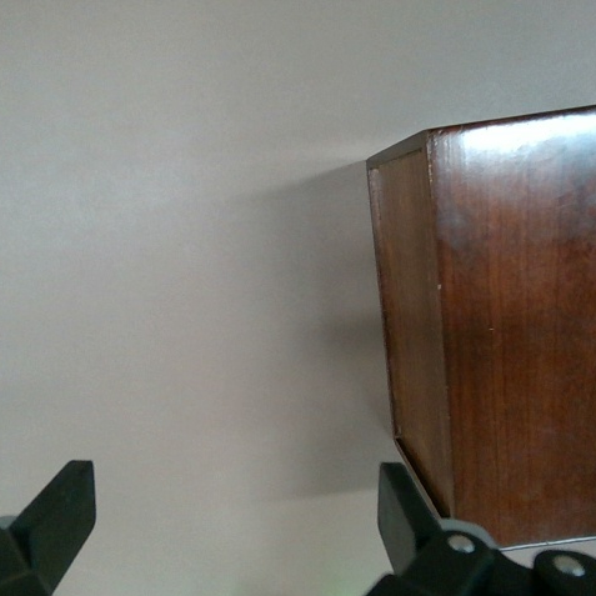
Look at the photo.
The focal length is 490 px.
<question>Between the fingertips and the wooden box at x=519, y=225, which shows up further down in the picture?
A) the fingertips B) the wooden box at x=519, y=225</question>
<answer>A)</answer>
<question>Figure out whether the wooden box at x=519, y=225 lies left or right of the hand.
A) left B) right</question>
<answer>B)</answer>
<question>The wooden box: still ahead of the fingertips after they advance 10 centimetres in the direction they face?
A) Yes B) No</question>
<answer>A)</answer>
